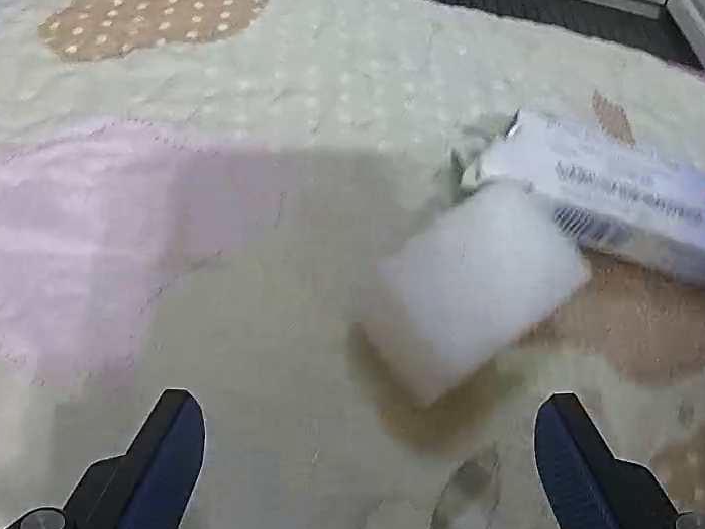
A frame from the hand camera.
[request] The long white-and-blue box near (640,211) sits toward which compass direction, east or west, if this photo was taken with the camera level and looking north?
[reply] east
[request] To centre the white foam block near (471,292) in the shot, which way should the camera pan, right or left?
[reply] right
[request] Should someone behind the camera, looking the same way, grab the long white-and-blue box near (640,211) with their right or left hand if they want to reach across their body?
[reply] left
